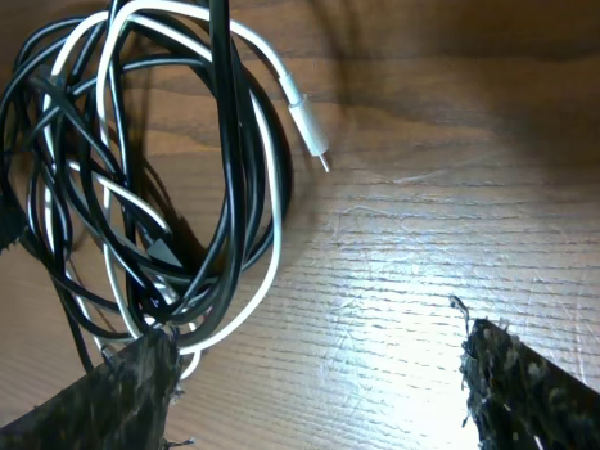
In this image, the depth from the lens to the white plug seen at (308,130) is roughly 15.1cm.
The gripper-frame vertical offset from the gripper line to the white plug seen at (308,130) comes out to 3.7cm up.
